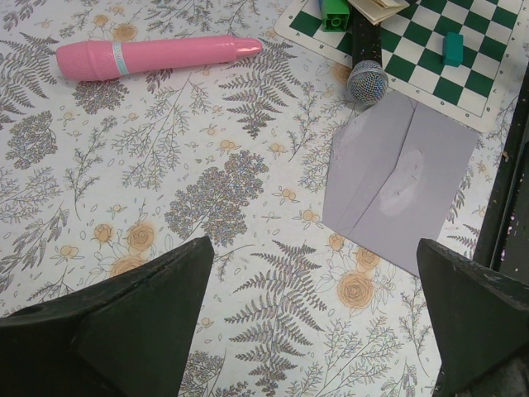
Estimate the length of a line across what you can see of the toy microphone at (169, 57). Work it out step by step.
Real size ~ 22.6 cm
Edges: (58, 62), (255, 54)
Apparent size = sqrt((255 - 58)**2 + (62 - 54)**2) = 197 px
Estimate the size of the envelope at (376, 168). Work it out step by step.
Real size ~ 16.3 cm
Edges: (332, 146), (451, 205)
Apparent size = sqrt((451 - 332)**2 + (205 - 146)**2) = 133 px
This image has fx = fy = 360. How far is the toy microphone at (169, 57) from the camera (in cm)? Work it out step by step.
Distance = focal length * real size / apparent size = 360 * 22.6 / 197 = 41.3 cm
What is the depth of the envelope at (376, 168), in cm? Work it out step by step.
Distance = focal length * real size / apparent size = 360 * 16.3 / 133 = 44.1 cm
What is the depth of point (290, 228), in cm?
40.2
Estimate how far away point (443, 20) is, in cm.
54.0
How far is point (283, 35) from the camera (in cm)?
49.4
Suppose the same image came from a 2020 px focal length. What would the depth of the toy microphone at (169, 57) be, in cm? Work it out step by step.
Distance = focal length * real size / apparent size = 2020 * 22.6 / 197 = 231.7 cm
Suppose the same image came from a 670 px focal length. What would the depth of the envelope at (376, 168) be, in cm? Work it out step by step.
Distance = focal length * real size / apparent size = 670 * 16.3 / 133 = 82.1 cm
